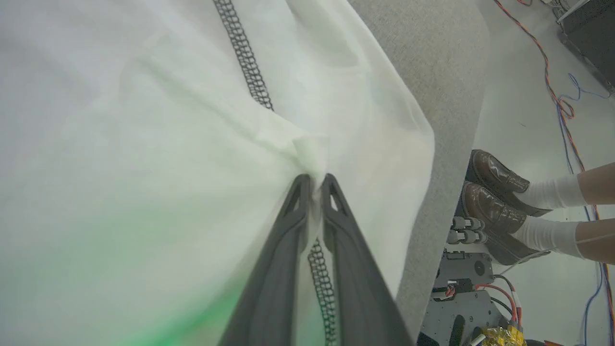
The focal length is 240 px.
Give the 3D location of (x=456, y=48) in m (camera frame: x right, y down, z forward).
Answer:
(0.141, -0.110, 0.218)

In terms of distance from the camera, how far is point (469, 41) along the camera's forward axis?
230mm

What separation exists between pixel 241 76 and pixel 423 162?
122 millimetres

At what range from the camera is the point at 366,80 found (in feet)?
0.486

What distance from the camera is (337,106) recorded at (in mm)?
141

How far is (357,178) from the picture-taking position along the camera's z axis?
0.135m

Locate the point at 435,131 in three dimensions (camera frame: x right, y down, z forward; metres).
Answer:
(0.096, -0.024, 0.175)

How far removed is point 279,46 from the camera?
134mm

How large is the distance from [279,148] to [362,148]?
5.1 cm

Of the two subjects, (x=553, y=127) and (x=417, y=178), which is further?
(x=553, y=127)

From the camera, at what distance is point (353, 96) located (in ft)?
0.474

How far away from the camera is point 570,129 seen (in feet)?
4.589

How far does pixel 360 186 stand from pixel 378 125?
1.63 inches

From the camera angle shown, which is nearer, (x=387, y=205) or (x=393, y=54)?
(x=387, y=205)

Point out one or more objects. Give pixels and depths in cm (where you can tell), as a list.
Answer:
- shirt [144, 168]
- dark zigzag stitching [245, 57]: 12.7 cm

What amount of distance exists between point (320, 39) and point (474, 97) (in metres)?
0.158

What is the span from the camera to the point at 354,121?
5.48 inches

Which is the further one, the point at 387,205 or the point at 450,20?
the point at 450,20
